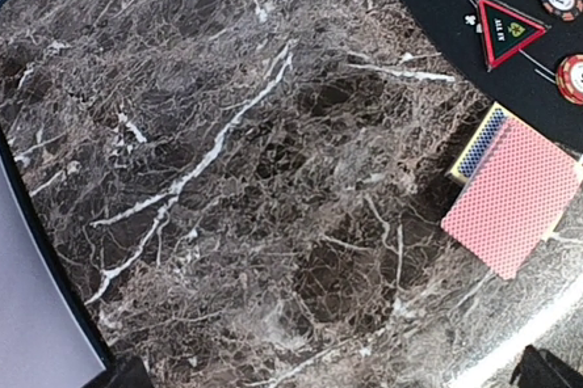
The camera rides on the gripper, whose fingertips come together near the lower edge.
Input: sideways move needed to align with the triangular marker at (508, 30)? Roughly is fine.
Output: Right by 6 inches.
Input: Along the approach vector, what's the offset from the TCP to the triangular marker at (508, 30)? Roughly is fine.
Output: Approx. 11 inches.
